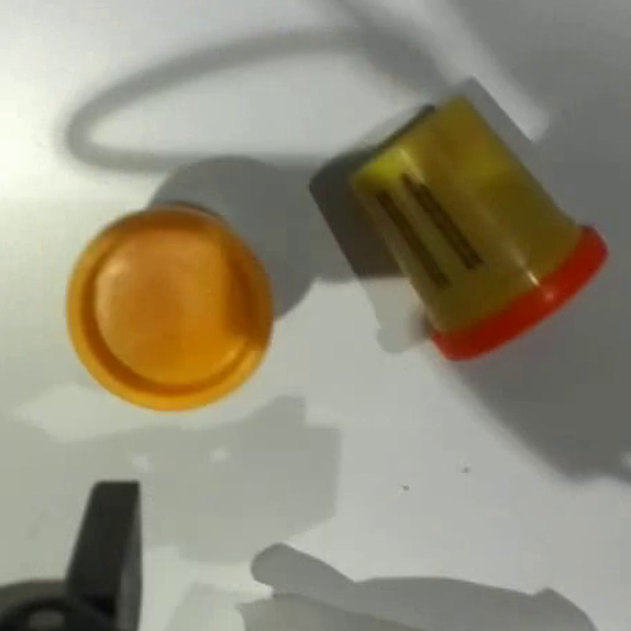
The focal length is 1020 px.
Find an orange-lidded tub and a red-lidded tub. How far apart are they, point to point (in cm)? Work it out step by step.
Orange-lidded tub: pixel (168, 307), depth ≈ 24.8 cm
Red-lidded tub: pixel (477, 233), depth ≈ 25.2 cm
Difference across the image ≈ 7.8 cm
Depth difference = 25.2 - 24.8 = 0.4 cm
Distance = sqrt(difference across the image^2 + depth difference^2) = sqrt(7.8^2 + 0.4^2) = 7.8 cm
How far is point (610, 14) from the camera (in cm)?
27.5
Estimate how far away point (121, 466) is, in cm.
32.3
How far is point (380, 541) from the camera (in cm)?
33.1
